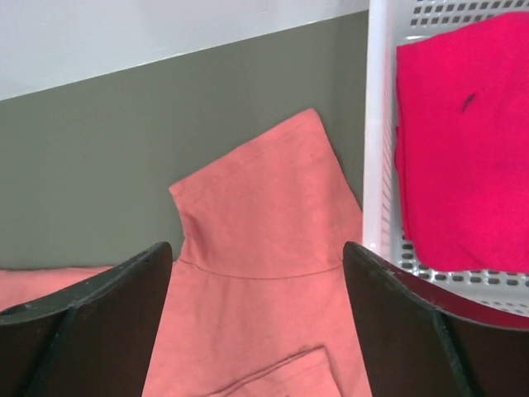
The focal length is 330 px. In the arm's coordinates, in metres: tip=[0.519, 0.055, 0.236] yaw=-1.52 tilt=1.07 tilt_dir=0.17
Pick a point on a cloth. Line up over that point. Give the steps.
Cloth: at (461, 159)
Going straight down, the gripper lands at: (296, 254)
Offset right in the picture ~ 0.157 m
Offset up in the picture ~ 0.085 m
Picture right, in the arm's axes = (cos(yaw), sin(yaw)) = (cos(-1.52), sin(-1.52)) = (0.051, -0.999)
Picture up, in the arm's axes = (-sin(yaw), cos(yaw)) = (0.999, 0.051)
Move = offset right * picture right + offset up * picture up = 0.157 * (0.051, -0.999) + 0.085 * (0.999, 0.051) = (0.093, -0.153) m
New position = tip + move = (0.519, 0.055) + (0.093, -0.153) = (0.612, -0.098) m
Length of the move = sqrt(0.093**2 + (-0.153)**2) = 0.179 m
Lined up before the move (within 0.02 m)? 0.179 >= 0.02, so no
